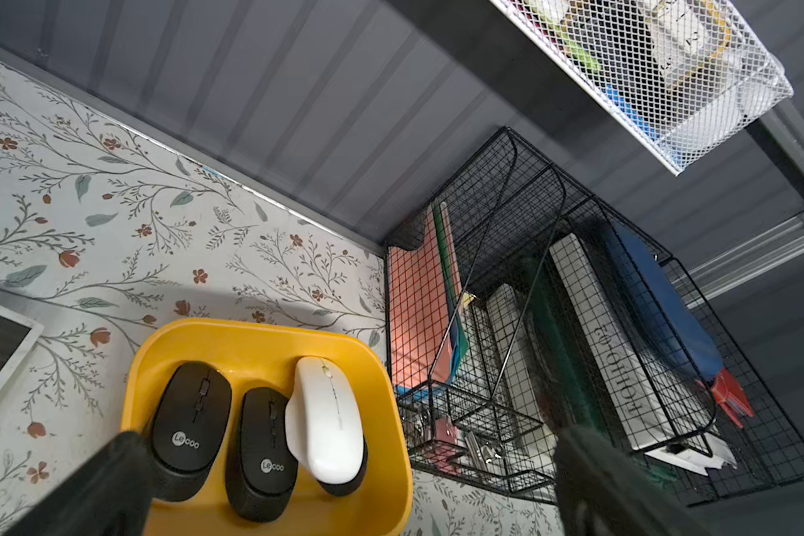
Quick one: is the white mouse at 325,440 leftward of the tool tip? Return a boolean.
true

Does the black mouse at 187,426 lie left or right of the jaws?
Left, no doubt.

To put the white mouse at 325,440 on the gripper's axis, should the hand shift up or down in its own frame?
Move the gripper down.

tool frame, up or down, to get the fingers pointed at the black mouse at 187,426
It's down.

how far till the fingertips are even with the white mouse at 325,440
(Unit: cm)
That'd be 17.3 cm.

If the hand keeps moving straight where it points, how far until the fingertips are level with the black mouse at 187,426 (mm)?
Still 157 mm.

